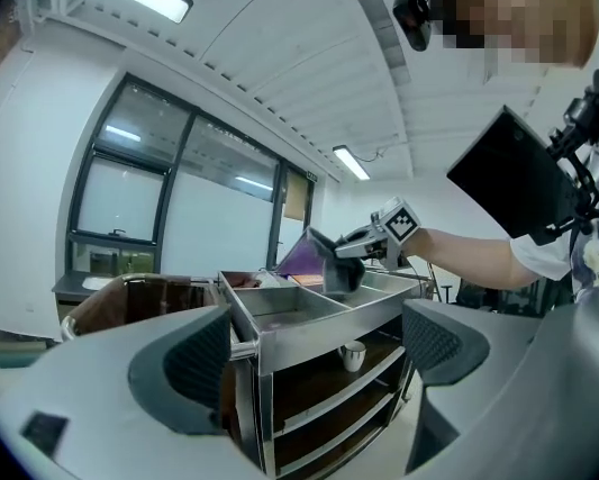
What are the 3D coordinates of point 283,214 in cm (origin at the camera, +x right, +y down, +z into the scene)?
(-28.6, -46.2, 302.0)

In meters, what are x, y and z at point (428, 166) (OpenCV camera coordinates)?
(2.621, -1.451, 2.689)

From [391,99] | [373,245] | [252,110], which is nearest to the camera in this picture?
[373,245]

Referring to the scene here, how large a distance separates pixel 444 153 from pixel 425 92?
1.51 meters

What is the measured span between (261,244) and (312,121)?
2060mm

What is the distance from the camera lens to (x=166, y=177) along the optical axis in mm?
1538

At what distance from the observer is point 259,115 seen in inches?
73.78

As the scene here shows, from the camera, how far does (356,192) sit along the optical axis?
3759 mm

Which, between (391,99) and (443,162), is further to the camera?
(443,162)

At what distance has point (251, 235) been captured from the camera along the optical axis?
259.2 cm

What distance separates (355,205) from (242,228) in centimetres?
258.5

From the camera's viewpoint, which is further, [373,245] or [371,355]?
[371,355]

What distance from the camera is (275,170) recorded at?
2.85 m

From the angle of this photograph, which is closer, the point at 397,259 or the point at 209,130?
the point at 397,259

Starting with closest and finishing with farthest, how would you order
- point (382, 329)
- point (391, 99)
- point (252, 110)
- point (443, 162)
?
point (382, 329) → point (391, 99) → point (252, 110) → point (443, 162)

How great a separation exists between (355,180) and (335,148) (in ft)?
6.59

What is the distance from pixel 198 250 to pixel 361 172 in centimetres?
272.9

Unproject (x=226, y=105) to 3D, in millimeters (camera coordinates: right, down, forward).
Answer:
(-920, -1595, 1612)

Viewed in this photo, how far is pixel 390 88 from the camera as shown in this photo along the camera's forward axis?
1.10 m

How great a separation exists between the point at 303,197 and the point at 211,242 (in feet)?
6.59

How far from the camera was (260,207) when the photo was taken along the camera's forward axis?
267.7 centimetres

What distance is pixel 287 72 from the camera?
4.266 feet

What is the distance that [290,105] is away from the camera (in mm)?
1825
